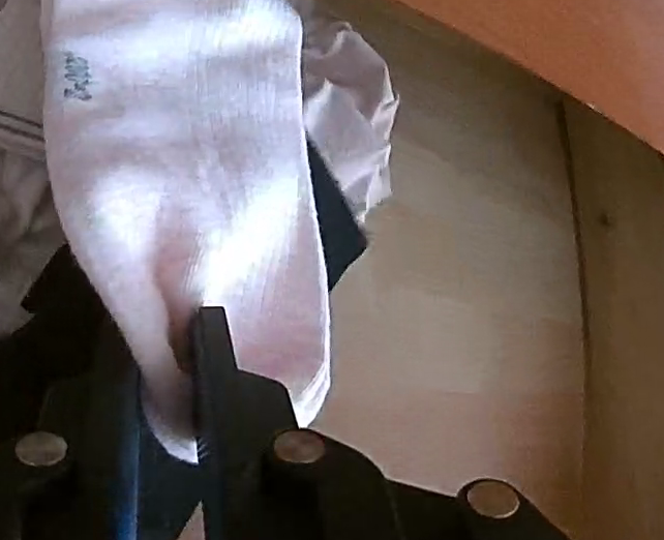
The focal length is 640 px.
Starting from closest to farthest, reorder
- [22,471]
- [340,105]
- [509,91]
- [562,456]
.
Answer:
[22,471], [340,105], [562,456], [509,91]

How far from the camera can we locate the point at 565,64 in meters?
0.17

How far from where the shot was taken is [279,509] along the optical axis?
0.08 meters

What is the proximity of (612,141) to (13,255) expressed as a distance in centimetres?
30.8

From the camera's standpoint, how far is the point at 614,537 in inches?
10.93

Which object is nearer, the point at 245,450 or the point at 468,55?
the point at 245,450

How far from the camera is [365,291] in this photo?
247 mm

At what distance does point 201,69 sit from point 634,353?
260 millimetres

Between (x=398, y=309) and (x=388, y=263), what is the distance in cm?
1.9

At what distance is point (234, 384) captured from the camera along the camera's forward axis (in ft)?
0.32

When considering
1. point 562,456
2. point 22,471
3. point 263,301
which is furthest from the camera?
point 562,456

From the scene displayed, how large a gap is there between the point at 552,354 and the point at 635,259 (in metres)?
0.07

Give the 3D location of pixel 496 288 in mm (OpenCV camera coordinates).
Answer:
(78, 10, 293)

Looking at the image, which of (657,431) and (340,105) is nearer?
(340,105)

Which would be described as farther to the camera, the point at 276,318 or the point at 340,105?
the point at 340,105

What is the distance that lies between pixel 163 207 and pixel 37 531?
74 millimetres

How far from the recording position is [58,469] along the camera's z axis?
0.07 metres

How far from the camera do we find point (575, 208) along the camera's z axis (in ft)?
1.14

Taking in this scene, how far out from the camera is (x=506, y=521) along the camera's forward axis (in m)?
0.07

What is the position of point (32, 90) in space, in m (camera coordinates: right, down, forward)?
(-0.071, -0.043, 0.135)

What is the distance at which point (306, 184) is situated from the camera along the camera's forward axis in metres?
0.15

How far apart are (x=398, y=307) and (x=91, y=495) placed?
0.625 ft

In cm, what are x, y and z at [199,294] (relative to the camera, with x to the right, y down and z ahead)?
(-2.6, 0.5, 12.3)
